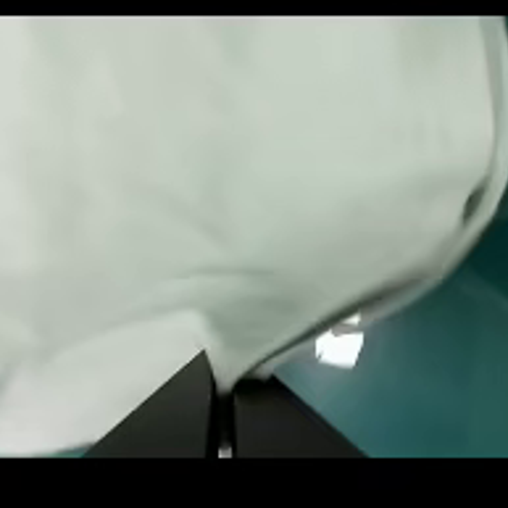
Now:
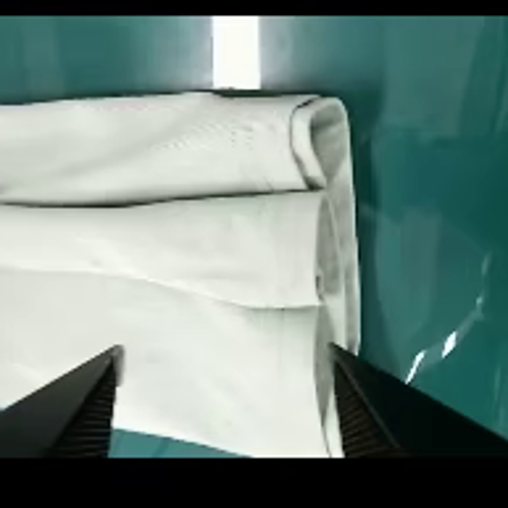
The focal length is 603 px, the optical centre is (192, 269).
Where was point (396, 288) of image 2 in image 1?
out of view
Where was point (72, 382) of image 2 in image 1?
on the gripper
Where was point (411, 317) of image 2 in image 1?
out of view
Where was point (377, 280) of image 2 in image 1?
out of view
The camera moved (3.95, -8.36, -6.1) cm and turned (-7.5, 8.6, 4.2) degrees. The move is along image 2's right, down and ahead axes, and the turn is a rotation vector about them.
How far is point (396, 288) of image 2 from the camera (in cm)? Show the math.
In image 1: out of view, so can't triangulate
Depth by eye ≈ 26.2 cm
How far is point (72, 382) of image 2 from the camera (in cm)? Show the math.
In image 1: it moves with the camera, so can't triangulate
Depth by eye ≈ 13.9 cm
